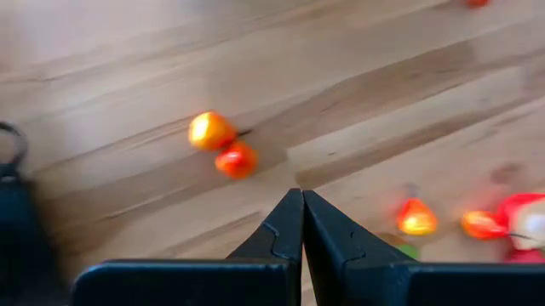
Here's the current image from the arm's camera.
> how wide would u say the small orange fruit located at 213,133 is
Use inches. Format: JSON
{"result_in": 1.3}
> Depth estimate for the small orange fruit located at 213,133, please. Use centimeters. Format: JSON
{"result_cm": 21.0}
